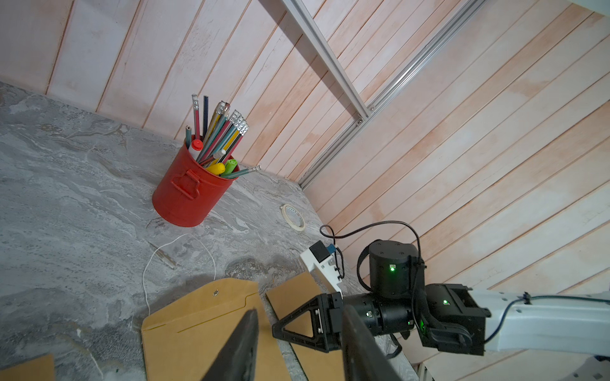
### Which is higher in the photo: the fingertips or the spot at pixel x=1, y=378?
the fingertips

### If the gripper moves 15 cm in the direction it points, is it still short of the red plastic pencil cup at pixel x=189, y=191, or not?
yes

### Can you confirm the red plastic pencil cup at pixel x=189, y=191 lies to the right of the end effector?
no

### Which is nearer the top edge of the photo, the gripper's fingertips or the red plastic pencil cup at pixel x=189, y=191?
the red plastic pencil cup at pixel x=189, y=191

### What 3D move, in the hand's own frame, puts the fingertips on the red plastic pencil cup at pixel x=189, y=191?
16.4 cm to the left, 5.1 cm down and 22.4 cm forward

